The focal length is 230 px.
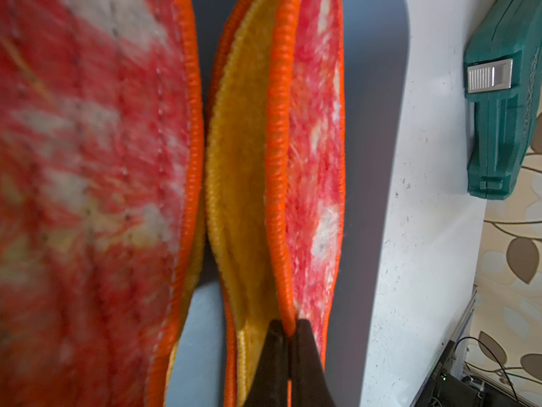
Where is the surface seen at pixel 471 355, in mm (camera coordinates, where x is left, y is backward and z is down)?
(-621, -650, 440)

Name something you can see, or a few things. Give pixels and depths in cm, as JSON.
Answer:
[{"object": "mottled red-white fabric insole", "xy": [314, 176], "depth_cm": 9.6}]

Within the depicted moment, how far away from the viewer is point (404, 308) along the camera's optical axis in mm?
276

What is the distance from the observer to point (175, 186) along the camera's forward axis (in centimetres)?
7.0

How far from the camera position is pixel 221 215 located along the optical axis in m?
0.09

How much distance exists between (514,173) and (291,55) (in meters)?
0.45

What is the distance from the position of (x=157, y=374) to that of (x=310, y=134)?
0.310 feet

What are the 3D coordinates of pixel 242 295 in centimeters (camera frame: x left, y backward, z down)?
(1.1, -9.6, 3.6)

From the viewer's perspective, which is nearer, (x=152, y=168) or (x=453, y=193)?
(x=152, y=168)

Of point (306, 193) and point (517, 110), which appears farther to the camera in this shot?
point (517, 110)

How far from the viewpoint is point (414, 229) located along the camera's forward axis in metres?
0.26

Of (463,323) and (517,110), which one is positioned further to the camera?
(463,323)

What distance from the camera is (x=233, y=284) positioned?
9.4 cm

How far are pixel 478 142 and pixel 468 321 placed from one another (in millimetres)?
510

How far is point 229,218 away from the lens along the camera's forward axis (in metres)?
0.09

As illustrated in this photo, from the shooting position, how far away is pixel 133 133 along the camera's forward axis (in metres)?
0.06

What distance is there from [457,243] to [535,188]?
293 millimetres

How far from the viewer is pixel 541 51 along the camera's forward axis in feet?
0.96
